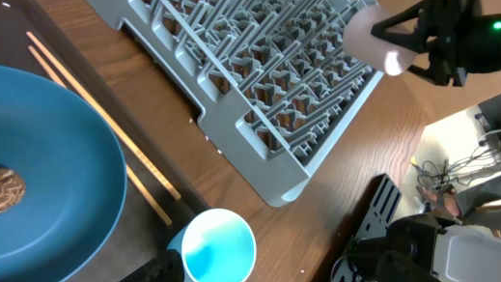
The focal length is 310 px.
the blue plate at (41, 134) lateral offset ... 23.8 cm left
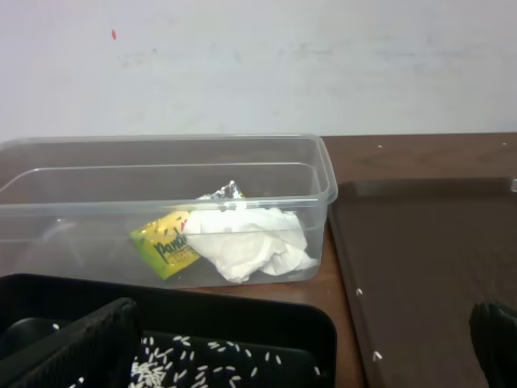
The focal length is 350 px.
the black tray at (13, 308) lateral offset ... 23.4 cm left
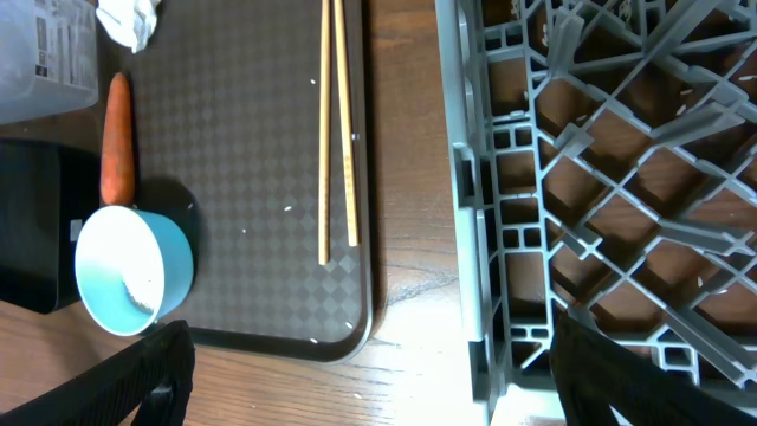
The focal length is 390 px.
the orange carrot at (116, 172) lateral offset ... 26.0 cm left
